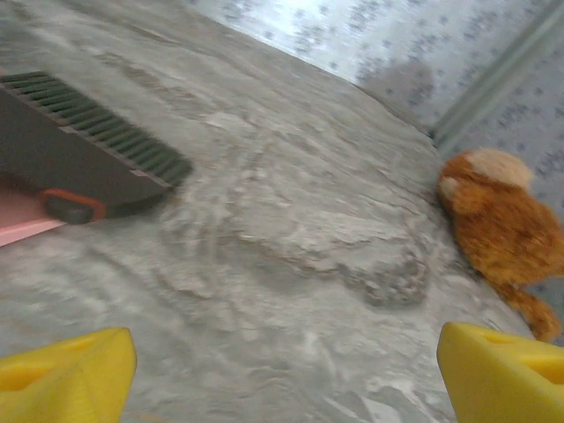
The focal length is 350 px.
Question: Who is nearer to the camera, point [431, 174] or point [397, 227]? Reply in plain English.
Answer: Going with point [397, 227].

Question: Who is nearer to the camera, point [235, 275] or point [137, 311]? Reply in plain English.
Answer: Going with point [137, 311].

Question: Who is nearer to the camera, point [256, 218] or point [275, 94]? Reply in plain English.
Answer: Going with point [256, 218].

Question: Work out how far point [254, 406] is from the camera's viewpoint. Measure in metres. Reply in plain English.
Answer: Roughly 0.196 metres.

